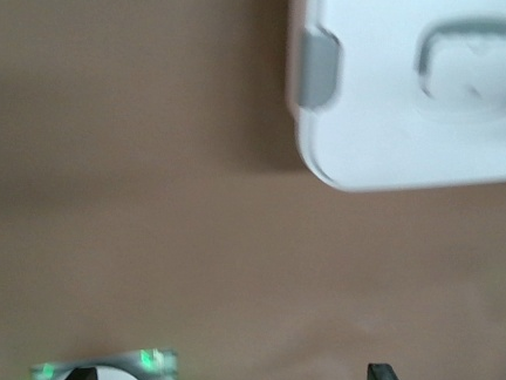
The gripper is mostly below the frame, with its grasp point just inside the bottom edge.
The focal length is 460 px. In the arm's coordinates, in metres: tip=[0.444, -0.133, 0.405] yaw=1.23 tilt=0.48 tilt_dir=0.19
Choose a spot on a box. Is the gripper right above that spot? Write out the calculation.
Box: at (460, 150)
Spot straight below the gripper: (162, 91)
Gap right in the picture ≈ 0.293 m
Gap up in the picture ≈ -0.049 m
Picture right, in the arm's axes = (cos(yaw), sin(yaw)) = (cos(1.23), sin(1.23)) = (0.334, 0.942)
Picture up, in the arm's axes = (-sin(yaw), cos(yaw)) = (-0.942, 0.334)
Move = gap right × picture right + gap up × picture up = 0.293 × (0.334, 0.942) + (-0.049) × (-0.942, 0.334) = (0.144, 0.260) m
Goal = tip + move = (0.444, -0.133) + (0.144, 0.260) = (0.588, 0.127) m
Distance to move = √(0.144² + 0.260²) = 0.297 m
Lined up (within 0.02 m)? 0.297 ≥ 0.02, so no
